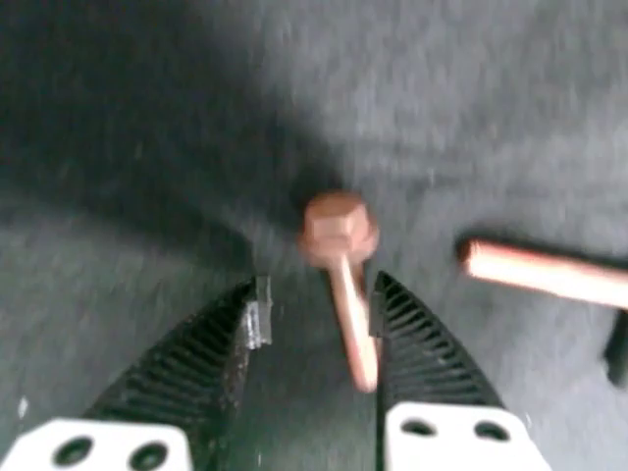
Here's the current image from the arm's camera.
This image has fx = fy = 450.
1. How far away from the viewer does the spot at pixel (399, 383) sit?
a: 7.0 in
b: 3.6 in
b
2. What is the distance between the camera and the spot at pixel (78, 447)?
a: 2.8 in
b: 1.7 in
a
3. Let me know the depth of the spot at pixel (146, 363).
a: 3.7 in
b: 2.3 in
a
4. Give me the direct distance from the spot at pixel (78, 447) to the spot at pixel (399, 383).
a: 4.6 in
b: 8.9 in
c: 17.4 in
d: 2.3 in
d
5. From where this photo was taken, how far away is the spot at pixel (172, 408)?
a: 1.8 in
b: 3.3 in
c: 1.0 in
b
6. Measure the spot at pixel (162, 452) to the spot at pixel (172, 408), straight line.
0.4 in
7. From the viewpoint of this shot, is the spot at pixel (161, 452) under 1 in away?
a: No
b: Yes
a
